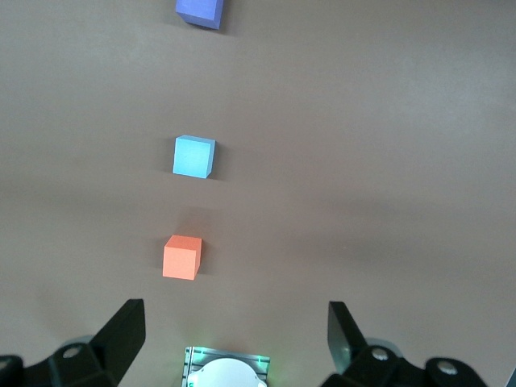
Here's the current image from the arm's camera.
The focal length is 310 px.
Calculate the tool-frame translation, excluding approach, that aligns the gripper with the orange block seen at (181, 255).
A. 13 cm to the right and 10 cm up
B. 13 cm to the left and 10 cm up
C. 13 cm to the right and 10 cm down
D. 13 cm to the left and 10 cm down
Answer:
D
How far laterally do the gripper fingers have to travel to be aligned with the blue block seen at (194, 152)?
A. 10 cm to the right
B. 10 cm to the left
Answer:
B
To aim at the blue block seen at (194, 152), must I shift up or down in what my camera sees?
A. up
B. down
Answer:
A
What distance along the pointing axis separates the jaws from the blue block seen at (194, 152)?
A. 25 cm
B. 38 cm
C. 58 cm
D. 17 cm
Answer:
B
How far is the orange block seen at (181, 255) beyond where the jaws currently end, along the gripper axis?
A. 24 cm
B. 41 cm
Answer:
B
